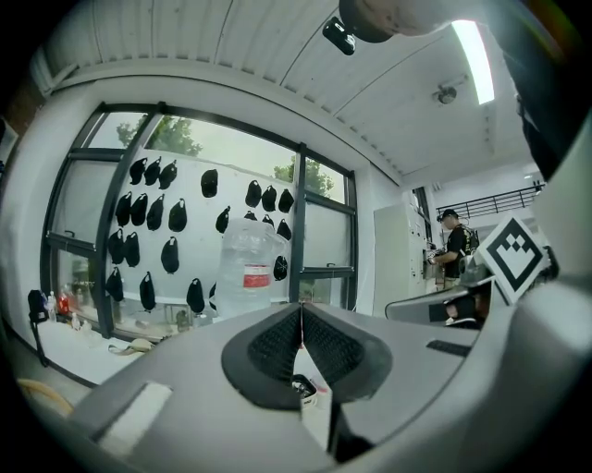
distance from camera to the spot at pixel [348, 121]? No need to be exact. Close to 1.4 meters.
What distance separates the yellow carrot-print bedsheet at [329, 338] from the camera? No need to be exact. I don't see any yellow carrot-print bedsheet in this image.
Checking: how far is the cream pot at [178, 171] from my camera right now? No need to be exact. This photo doesn't show any cream pot.
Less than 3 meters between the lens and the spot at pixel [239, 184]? Yes
